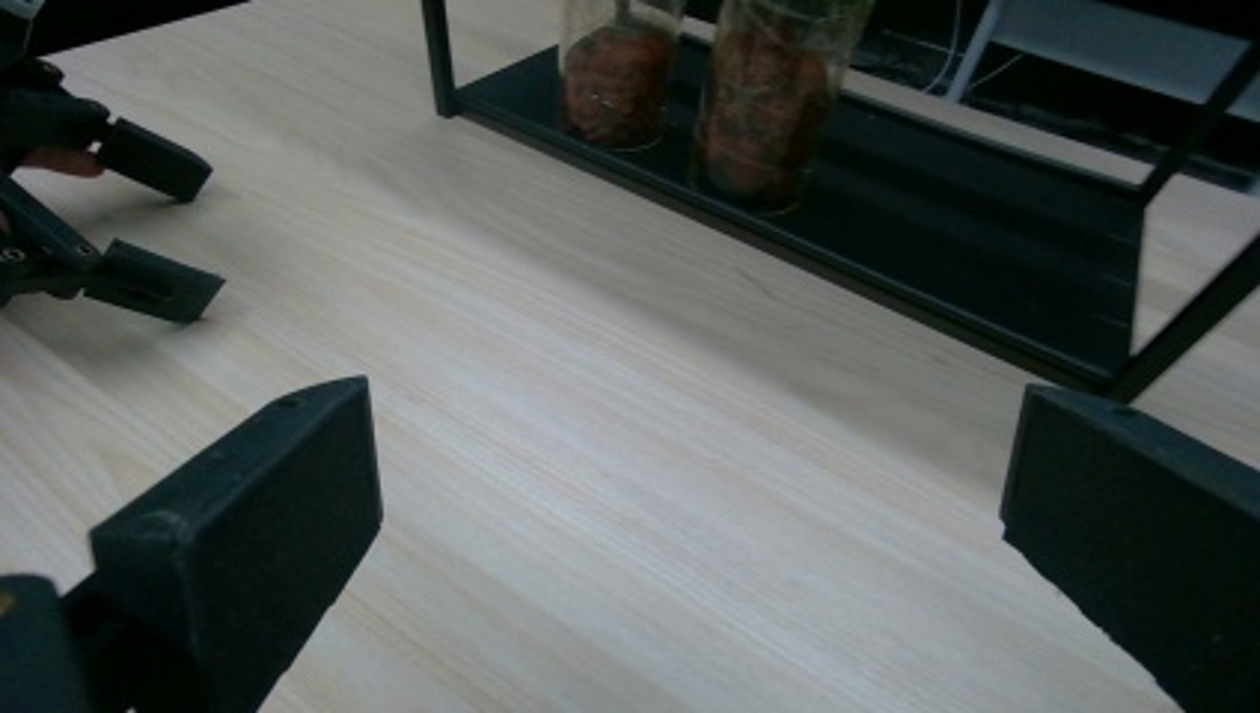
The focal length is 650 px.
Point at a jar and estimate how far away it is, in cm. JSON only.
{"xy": [786, 40], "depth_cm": 27.8}
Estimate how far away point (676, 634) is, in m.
0.20
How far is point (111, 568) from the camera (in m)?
0.05
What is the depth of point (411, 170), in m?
0.36
